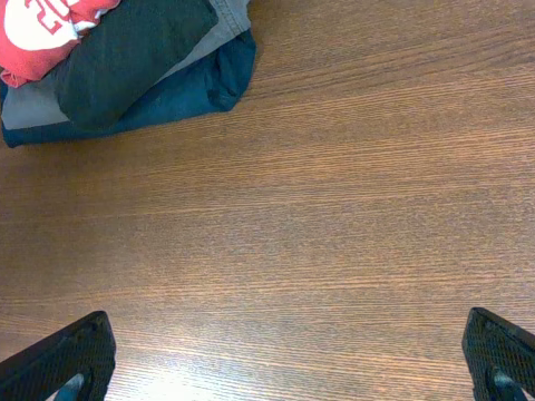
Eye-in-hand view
| lateral correction for the cloth at [203, 89] | left |
| remaining stroke from fingertips to the cloth at [203, 89] | 276 millimetres |
| the cloth at [203, 89] vertical displacement from fingertip boresight, wrist camera | up 17 millimetres |
